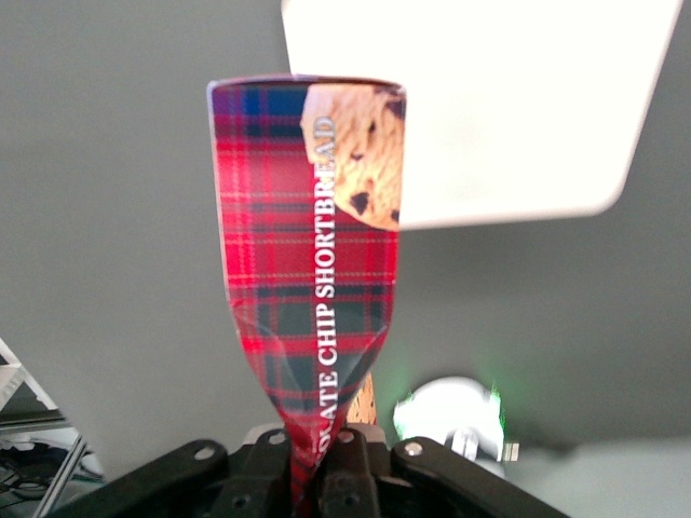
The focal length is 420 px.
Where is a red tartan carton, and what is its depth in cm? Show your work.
Position in the image: (308, 248)
Edge pixels: (227, 296), (393, 296)
Size in pixels = 393 - 227 = 166 px
Real size: about 3.9 cm
Depth = focal length * real size / size in pixels = 420 * 3.9 / 166 = 9.9 cm
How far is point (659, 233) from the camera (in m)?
0.594
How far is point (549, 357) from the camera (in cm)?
71.8
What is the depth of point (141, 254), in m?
0.560
